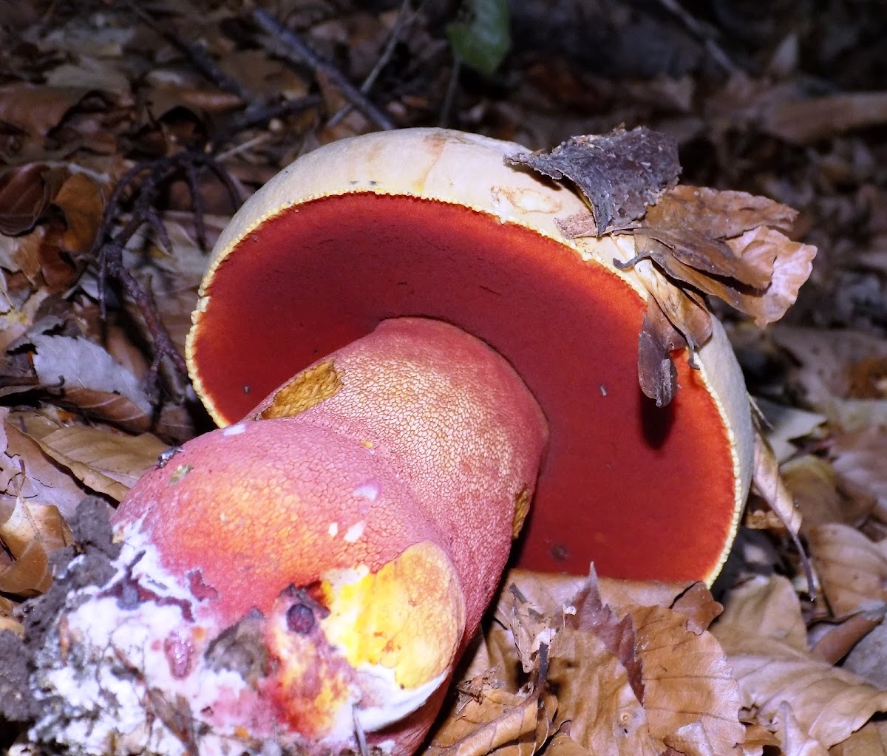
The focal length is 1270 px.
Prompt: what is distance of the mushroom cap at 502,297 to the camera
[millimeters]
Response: 286 mm

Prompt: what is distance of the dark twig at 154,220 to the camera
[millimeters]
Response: 352 mm

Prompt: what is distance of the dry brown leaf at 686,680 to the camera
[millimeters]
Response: 303 mm

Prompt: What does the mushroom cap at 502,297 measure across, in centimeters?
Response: 13.2 cm

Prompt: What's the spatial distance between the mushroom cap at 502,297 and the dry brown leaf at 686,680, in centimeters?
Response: 10.2 cm

